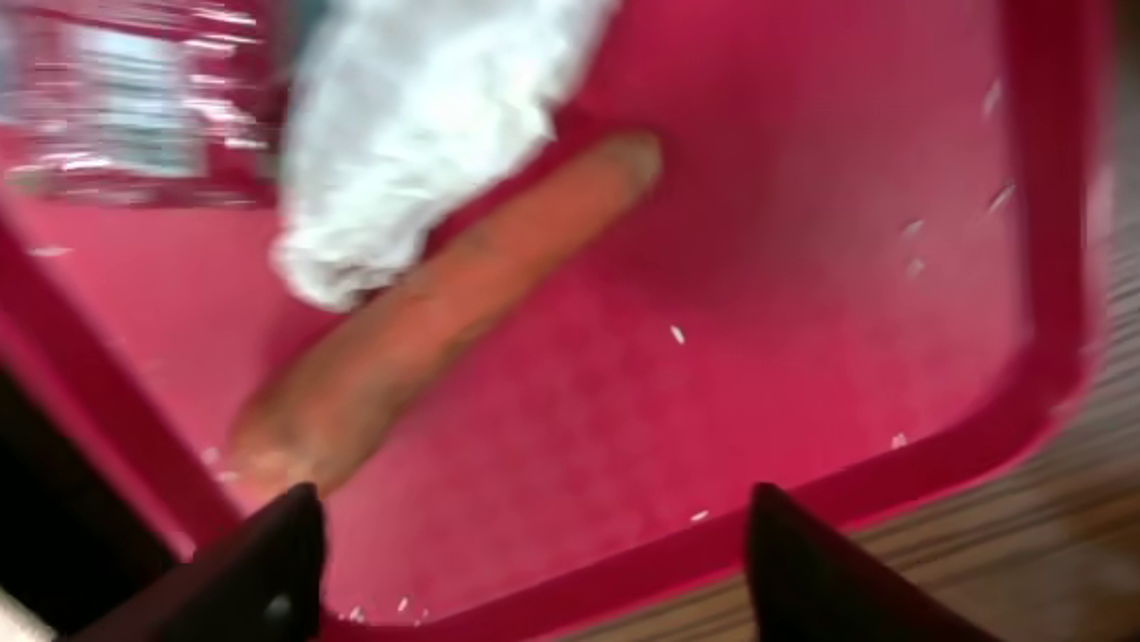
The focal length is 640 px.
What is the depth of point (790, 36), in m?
0.16
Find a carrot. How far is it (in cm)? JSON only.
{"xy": [442, 308], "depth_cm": 16.1}
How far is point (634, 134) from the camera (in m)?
0.17
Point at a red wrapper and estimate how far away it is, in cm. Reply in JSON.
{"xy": [126, 69], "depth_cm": 12.0}
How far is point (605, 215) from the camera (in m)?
0.17
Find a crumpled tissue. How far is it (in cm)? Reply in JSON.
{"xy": [442, 93], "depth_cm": 14.2}
